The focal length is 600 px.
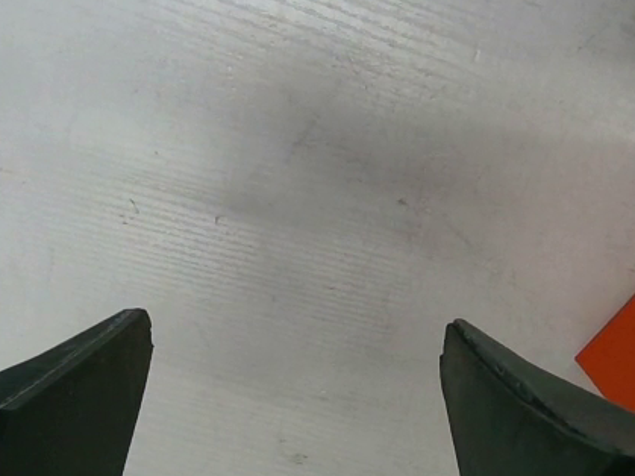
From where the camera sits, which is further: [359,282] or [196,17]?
[359,282]

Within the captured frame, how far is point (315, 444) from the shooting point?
0.28m

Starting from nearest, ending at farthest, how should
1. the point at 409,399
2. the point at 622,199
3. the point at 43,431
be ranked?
the point at 43,431 → the point at 622,199 → the point at 409,399

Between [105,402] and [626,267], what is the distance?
0.719 ft

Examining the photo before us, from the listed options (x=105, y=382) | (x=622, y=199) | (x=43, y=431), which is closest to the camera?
(x=43, y=431)

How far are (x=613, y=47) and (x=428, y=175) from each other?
0.08 metres

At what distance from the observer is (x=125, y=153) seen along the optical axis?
23.5 centimetres

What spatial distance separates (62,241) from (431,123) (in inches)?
6.17

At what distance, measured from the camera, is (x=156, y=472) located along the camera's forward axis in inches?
10.96

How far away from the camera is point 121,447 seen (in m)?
0.13

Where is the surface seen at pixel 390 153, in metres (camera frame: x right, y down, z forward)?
(0.029, -0.033, 0.236)

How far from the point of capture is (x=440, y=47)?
0.23 meters

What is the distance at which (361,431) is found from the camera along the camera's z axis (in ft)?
0.90

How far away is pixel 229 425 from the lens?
0.890 ft

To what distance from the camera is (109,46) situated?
22.4 centimetres

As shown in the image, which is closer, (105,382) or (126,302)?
(105,382)

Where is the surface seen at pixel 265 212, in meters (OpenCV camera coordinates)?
(-0.021, -0.010, 0.243)

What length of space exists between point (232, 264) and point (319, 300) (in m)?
0.04

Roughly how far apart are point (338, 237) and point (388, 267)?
0.03m

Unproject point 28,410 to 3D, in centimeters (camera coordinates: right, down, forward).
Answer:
(-4.3, 2.6, 8.7)

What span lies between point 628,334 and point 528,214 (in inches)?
2.59

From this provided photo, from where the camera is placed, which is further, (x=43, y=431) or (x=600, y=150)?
(x=600, y=150)

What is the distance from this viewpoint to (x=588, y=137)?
0.23 metres
